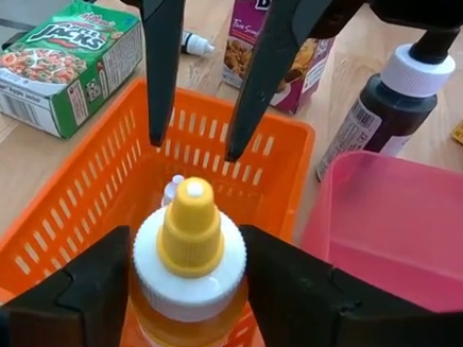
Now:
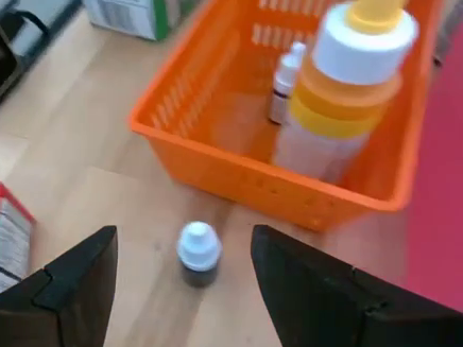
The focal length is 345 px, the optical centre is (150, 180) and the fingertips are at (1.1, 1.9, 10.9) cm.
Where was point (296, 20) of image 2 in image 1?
[202, 142]
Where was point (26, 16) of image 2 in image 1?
out of view
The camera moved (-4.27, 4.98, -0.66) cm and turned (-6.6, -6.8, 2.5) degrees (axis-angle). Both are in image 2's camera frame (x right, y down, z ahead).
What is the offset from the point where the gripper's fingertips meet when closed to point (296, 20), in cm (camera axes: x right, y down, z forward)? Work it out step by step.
Match in image 1: (202, 142)
Lens distortion: small
Without the rotation = (202, 142) rotated by (6.6, 6.8, -2.5) degrees = (244, 96)
Disparity in y = 96 − 20 = 76 px
Pixels from centre = 96 − 180 = -84 px
Depth = (focal length × move down − pixels from centre × move ahead) / disparity = (345 × 4.98 − (-84) × (-0.66)) / 76 = (1718.1 − 55.44) / 76 = 1662.66 / 76 = 21.9 cm
Right of the camera = (x − centre x) × depth / focal length = (296 − 150) × 21.9 / 345 = 9.3 cm
Down from the camera = (y − centre y) × depth / focal length = (20 − 180) × 21.9 / 345 = -10.2 cm
Offset = (right, down, depth) − fingertips = (9.3, -10.2, 21.9) − (1.1, 1.9, 10.9) = (8.2, -12.1, 11.0) cm
Between the fingers? no
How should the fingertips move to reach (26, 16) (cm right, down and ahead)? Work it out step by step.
Match in image 1: out of view, so can't triangulate
Estimated depth ≈ 28.1 cm
Right of the camera ≈ -10.3 cm
Down from the camera ≈ -13.5 cm
Offset = (right, down, depth) − fingertips = (-10.3, -13.5, 28.1) − (1.1, 1.9, 10.9) = (-11.4, -15.4, 17.2) cm
Between the fingers? no
